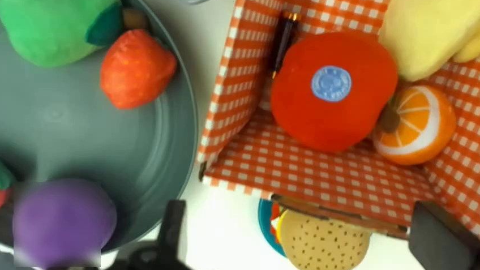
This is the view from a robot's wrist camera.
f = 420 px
1. Determine whether the apple is wider than 5 in.
Nope
2. If you stretched a string from the apple seen at 334,91 straight to the pear seen at 50,20, how long would it be? Answer in a sentence.
The estimated distance from the pear to the apple is 7.4 in.
3. hey which is further back, the strawberry or the plate
Answer in a sentence.
Between the strawberry and the plate, the greater distance from the camera belongs to the plate.
4. Tell me how far into the scene the pear sits, measured from the camera. Answer in a sentence.
Relative to the camera, the pear sits at a depth of 10.6 in.
5. So how far away from us is the yellow toy seen at 448,18 in this picture? Answer in a sentence.
Relative to the camera, the yellow toy seen at 448,18 sits at a depth of 9.8 in.
6. How far back from the lens is the burger? Answer in a sentence.
In this image, the depth of the burger is roughly 11.7 in.
7. Would you say the purple toy seen at 65,222 or the apple is farther from the camera? Answer in a sentence.
Between the apple and the purple toy seen at 65,222, the one that lies farther from the camera is the purple toy.
